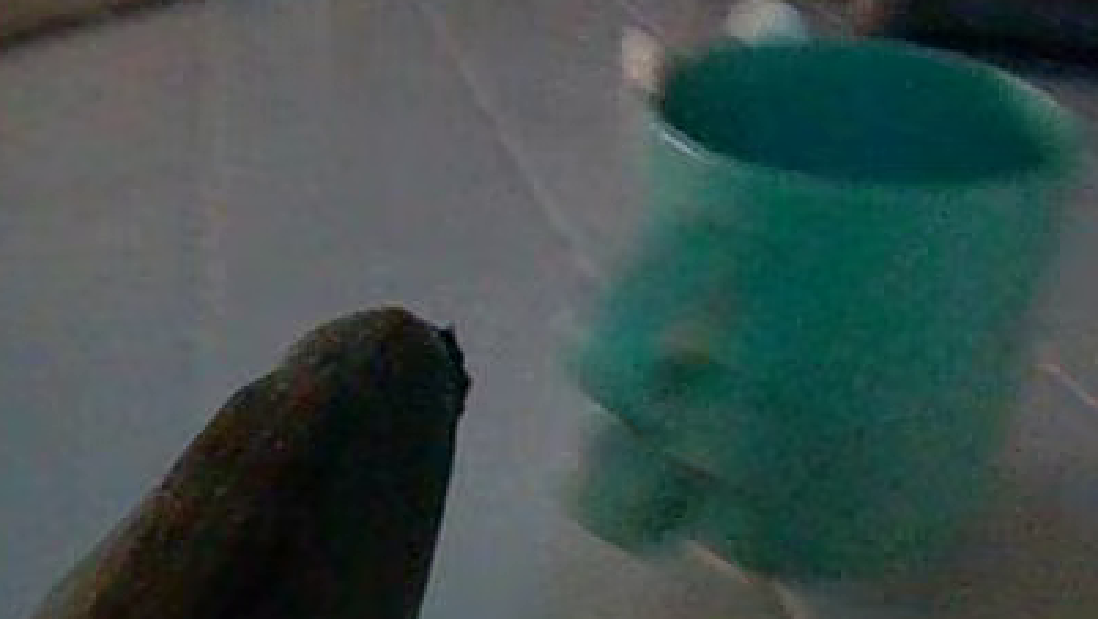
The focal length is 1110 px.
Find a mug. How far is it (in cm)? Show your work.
Pixel: (803, 349)
Opposite edges: (628, 260), (1021, 358)
Apparent span = sqrt((1021 - 628)^2 + (358 - 260)^2) = 405 px
True span: about 6.9 cm
Distance from the camera = focal length * true span / apparent span = 1110 * 6.9 / 405 = 18.9 cm
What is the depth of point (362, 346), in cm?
8.9
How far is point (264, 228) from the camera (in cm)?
32.8
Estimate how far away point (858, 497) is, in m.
0.192
